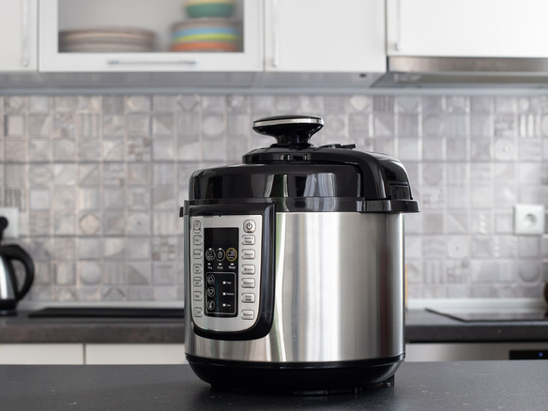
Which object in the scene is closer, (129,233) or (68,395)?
(68,395)

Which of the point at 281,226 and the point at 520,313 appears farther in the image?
the point at 520,313

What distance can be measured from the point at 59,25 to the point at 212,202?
1.50 metres

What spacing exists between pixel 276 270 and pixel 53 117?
1.83 metres

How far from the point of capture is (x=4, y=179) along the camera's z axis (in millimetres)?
2439

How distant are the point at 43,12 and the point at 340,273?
5.38 feet

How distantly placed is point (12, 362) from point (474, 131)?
1600 millimetres

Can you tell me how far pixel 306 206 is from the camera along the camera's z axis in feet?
2.64

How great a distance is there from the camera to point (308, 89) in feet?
8.09

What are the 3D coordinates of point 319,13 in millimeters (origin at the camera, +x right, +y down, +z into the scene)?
(128, -540, 2156)

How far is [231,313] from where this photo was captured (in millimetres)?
820

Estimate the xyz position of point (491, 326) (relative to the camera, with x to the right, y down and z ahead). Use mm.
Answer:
(563, 313, 2009)

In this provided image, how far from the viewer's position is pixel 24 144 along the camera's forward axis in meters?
2.44

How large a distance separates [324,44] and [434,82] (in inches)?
17.6

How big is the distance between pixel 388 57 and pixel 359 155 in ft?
4.60

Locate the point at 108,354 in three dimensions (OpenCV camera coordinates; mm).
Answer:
(-429, 386, 1963)

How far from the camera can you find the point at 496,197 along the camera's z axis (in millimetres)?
2548

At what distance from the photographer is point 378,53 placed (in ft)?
7.11

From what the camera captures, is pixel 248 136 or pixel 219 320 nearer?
pixel 219 320

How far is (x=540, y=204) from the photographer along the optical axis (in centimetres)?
256

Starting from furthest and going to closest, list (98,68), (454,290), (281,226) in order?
(454,290)
(98,68)
(281,226)

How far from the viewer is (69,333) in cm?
194

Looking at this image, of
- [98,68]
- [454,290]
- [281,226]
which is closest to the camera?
[281,226]
